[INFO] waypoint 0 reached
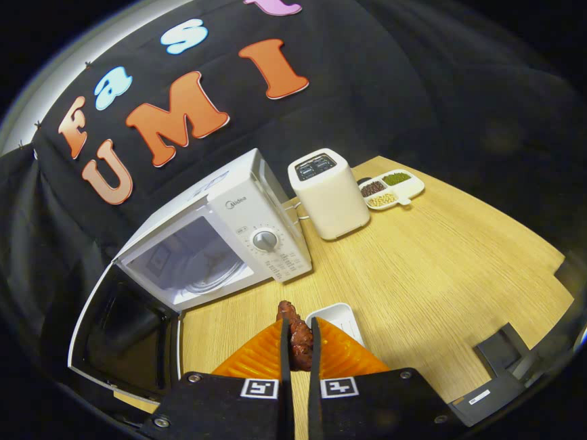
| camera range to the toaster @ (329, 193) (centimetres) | 41.2 |
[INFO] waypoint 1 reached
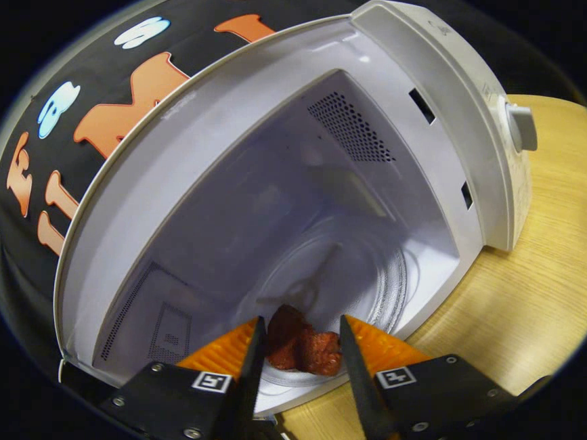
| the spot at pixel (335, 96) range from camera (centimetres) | 9.6 |
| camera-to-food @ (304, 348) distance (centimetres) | 15.0 |
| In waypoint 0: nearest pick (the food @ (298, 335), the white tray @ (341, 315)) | food |
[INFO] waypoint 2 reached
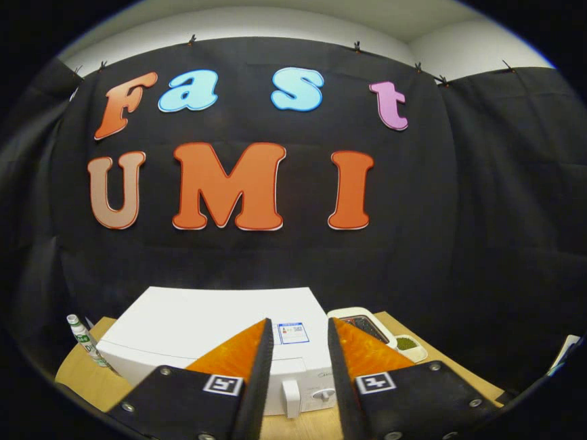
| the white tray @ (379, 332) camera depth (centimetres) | 39.2 |
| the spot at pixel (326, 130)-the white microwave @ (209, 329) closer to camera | white microwave @ (209, 329) |
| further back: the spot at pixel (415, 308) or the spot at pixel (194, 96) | spot at pixel (415, 308) |
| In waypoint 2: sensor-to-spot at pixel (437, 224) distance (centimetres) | 78.6 |
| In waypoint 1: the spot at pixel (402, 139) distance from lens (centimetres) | 9.3 |
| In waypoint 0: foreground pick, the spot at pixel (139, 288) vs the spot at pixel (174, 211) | spot at pixel (174, 211) |
